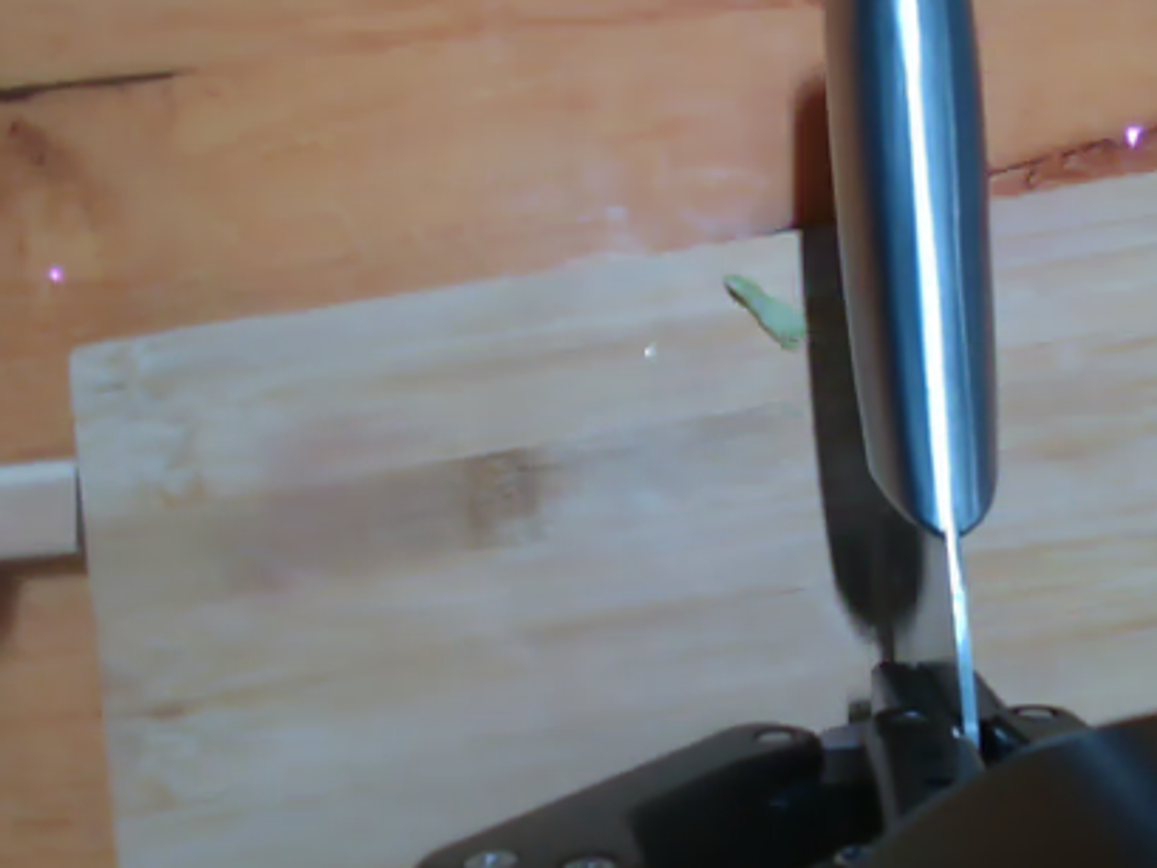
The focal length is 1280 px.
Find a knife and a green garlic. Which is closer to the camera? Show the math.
Knife: at (909, 227), depth ≈ 17.0 cm
Green garlic: at (765, 315), depth ≈ 21.5 cm
Depths: 17.0 < 21.5
Closer: knife
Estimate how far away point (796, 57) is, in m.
0.248
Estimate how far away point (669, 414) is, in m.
0.211
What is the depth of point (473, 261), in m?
0.237
